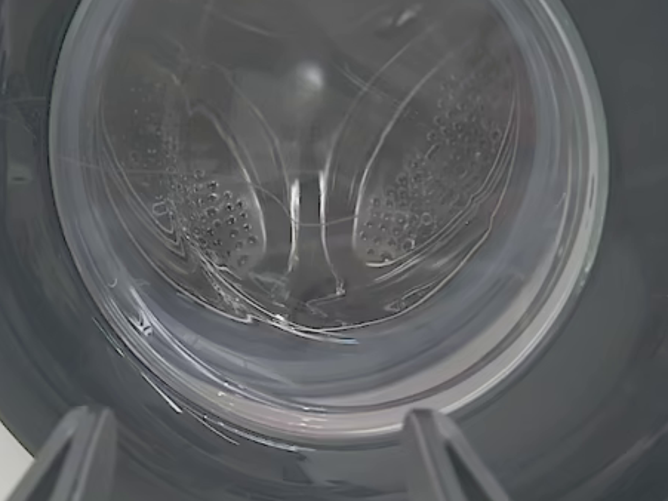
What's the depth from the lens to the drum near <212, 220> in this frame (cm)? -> 46.3 centimetres
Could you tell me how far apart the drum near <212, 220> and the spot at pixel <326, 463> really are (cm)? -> 16.9 centimetres
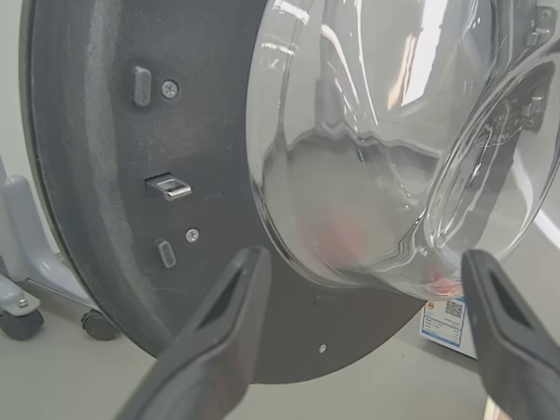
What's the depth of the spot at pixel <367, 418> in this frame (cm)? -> 62.5 centimetres
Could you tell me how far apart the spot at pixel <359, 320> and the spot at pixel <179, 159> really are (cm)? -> 20.3 centimetres
